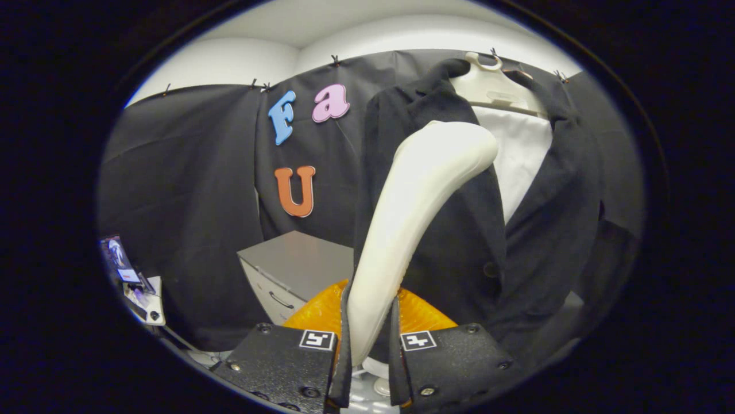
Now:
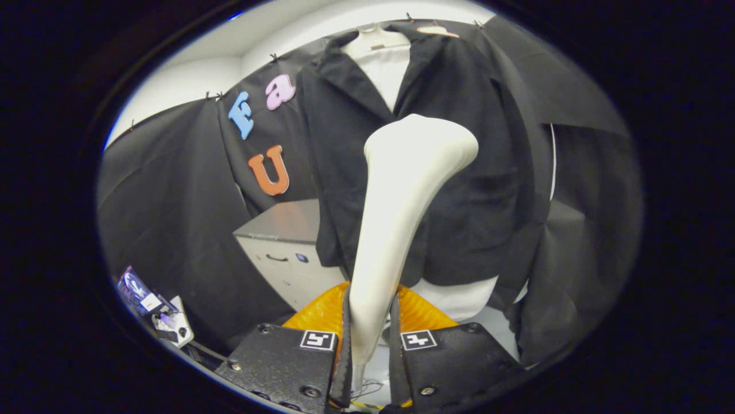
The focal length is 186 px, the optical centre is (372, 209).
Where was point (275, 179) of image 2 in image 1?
[299, 201]
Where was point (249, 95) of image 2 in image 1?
[296, 96]
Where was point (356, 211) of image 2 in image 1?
hidden
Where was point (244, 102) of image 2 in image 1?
[289, 104]
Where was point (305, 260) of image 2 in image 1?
hidden
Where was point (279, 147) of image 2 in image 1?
[312, 168]
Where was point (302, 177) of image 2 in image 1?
[329, 210]
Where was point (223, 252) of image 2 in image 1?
[220, 255]
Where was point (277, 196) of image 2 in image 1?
[296, 219]
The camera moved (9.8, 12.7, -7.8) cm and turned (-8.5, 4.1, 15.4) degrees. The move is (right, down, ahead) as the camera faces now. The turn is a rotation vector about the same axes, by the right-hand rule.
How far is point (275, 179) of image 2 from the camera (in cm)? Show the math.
In image 1: (299, 201)
Lens distortion: too large to triangulate
Depth by eye ≈ 95.1 cm
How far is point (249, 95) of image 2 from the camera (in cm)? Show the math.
In image 1: (296, 96)
Lens distortion: too large to triangulate
Depth by eye ≈ 70.5 cm
